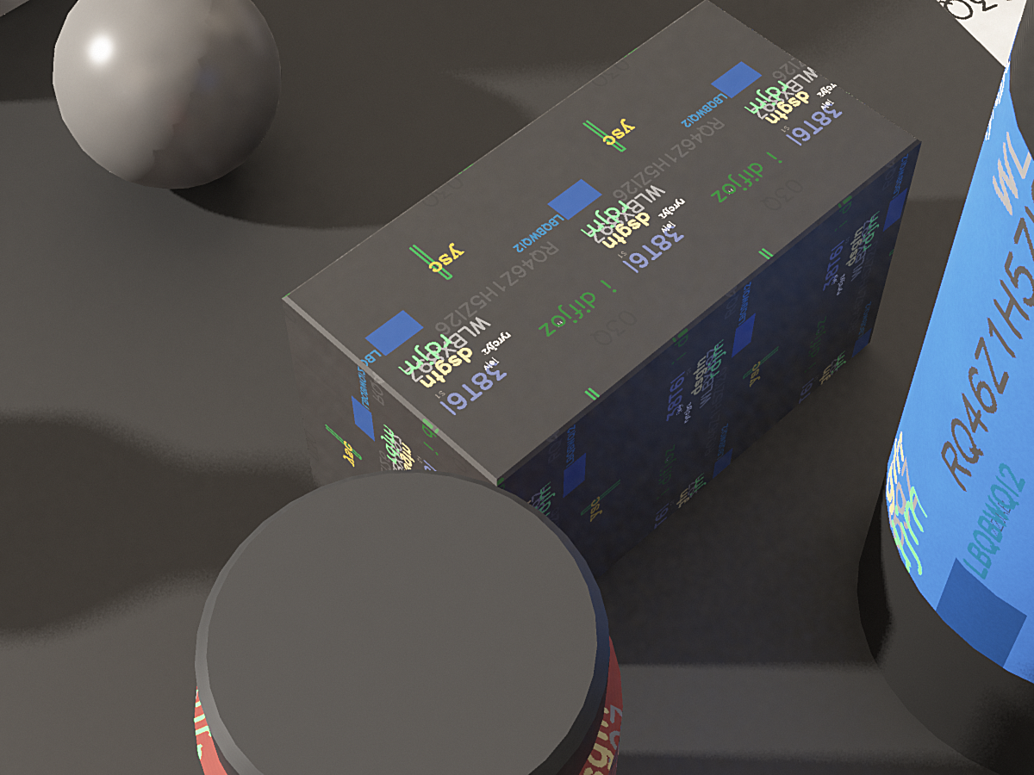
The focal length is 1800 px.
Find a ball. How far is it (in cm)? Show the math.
Position in the image: (167, 86)
Endpoints: (56, 94), (279, 94)
Apparent span = 279 - 56 = 223 px
Actual span ~ 5.4 cm
Distance from the camera = focal length * actual span / apparent span = 1800 * 5.4 / 223 = 43.6 cm
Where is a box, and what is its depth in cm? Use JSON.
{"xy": [613, 288], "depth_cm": 35.9}
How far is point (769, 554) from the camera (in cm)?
40.6
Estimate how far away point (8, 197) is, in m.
0.470
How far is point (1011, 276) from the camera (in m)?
0.282
